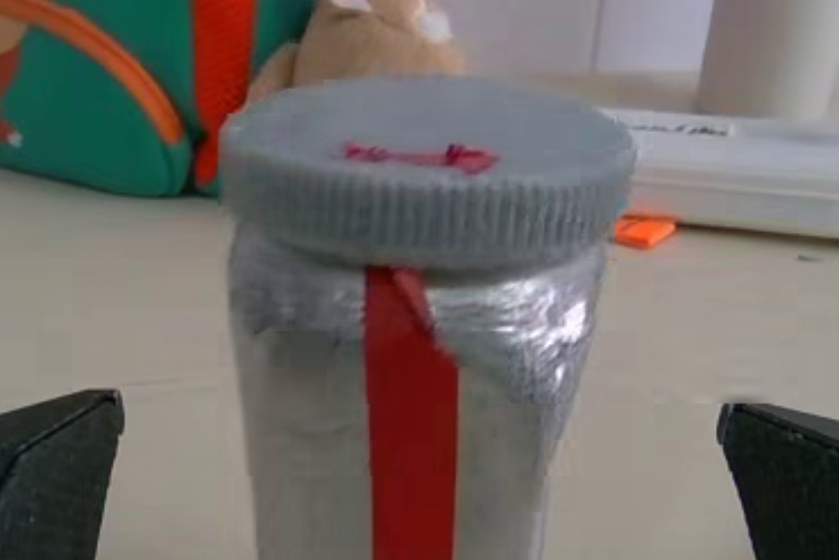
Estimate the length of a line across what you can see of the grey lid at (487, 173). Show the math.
Physical span ≈ 4.2 cm
Edge pixels: (223, 173), (631, 173)
Apparent span = 631 - 223 = 408 px
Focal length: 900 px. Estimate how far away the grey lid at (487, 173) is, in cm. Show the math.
Depth = focal length * physical span / apparent span = 900 * 4.2 / 408 = 9.3 cm
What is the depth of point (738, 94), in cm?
55.0
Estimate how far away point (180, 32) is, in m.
0.384
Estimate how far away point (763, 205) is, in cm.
36.8
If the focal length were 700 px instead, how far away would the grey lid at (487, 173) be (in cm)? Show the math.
Depth = focal length * physical span / apparent span = 700 * 4.2 / 408 = 7.2 cm
